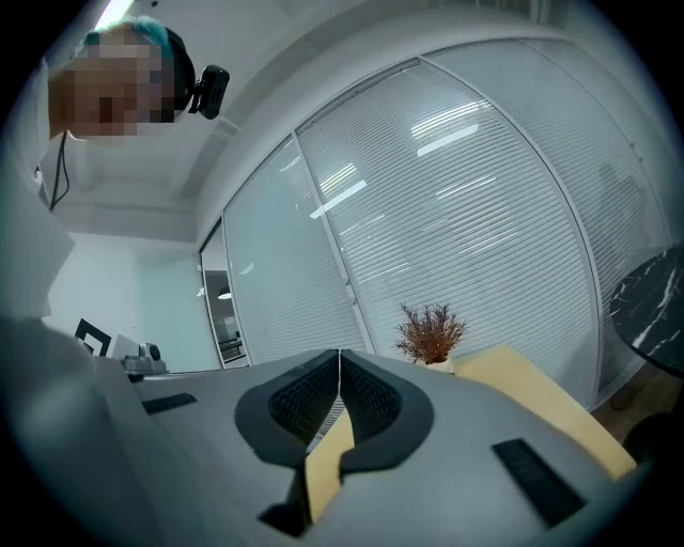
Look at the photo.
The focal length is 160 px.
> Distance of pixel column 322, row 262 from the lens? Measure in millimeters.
839 mm.
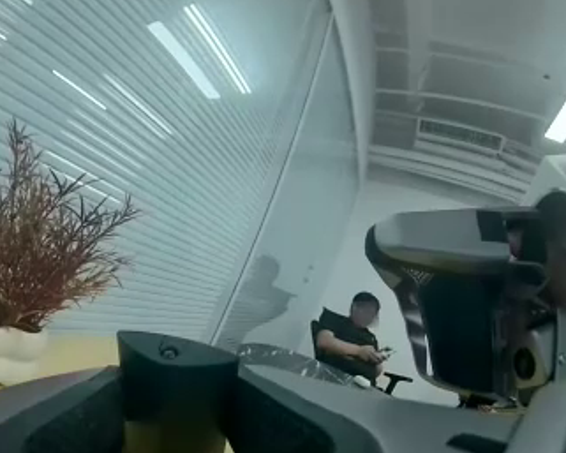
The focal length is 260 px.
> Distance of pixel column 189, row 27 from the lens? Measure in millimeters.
495 mm.
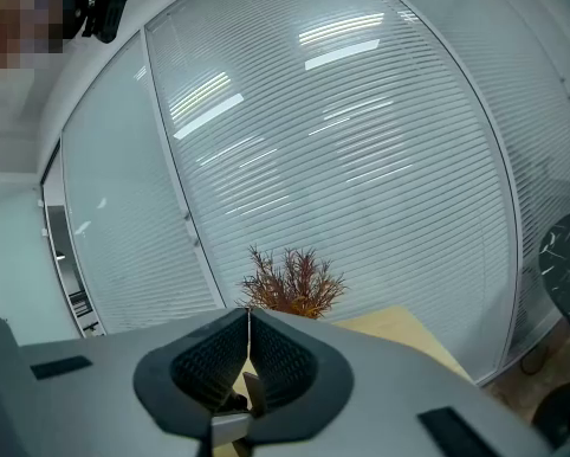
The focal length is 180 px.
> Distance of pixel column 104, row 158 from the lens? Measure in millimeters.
588 mm.
